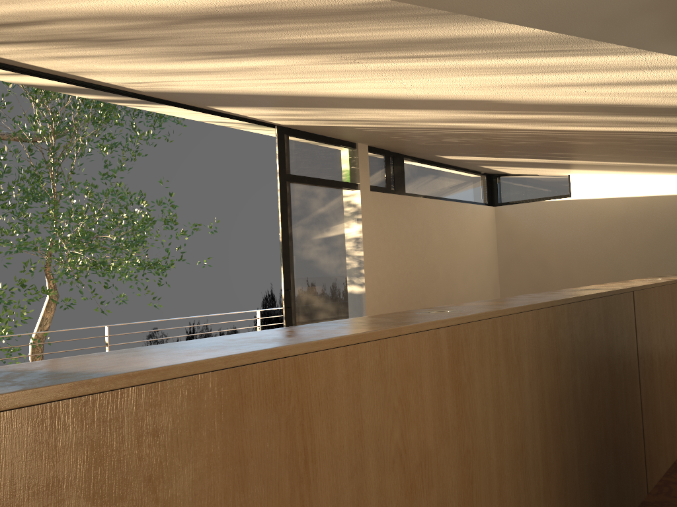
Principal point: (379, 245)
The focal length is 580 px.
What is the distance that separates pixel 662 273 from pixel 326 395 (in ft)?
22.4

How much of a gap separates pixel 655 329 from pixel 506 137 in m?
2.39

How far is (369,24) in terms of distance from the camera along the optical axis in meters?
2.34

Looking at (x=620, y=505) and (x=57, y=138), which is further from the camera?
(x=57, y=138)

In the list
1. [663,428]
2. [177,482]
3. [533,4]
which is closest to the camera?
[177,482]

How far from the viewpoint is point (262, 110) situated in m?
4.55

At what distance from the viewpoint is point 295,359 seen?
1.07 m

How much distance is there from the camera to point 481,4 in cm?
208

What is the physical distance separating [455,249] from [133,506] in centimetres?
680

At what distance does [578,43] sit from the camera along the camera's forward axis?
237 centimetres

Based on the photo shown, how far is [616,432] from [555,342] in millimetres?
734

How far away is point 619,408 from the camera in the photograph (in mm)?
2502

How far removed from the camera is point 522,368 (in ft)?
5.91

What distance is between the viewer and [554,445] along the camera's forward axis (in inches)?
76.6

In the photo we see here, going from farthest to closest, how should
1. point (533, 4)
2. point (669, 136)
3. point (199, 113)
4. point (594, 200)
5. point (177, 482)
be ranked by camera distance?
point (594, 200) → point (199, 113) → point (669, 136) → point (533, 4) → point (177, 482)

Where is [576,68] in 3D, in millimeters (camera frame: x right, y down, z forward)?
(926, -828, 2748)

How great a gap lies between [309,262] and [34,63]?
8.95 feet

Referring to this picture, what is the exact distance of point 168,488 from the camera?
86cm

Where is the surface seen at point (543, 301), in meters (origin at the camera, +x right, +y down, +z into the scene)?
(0.56, 0.19, 2.01)

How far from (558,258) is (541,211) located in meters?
0.68

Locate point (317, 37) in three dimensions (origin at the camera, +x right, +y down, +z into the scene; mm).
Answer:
(-272, -909, 2557)

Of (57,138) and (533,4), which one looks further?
(57,138)

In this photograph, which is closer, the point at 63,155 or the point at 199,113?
the point at 199,113
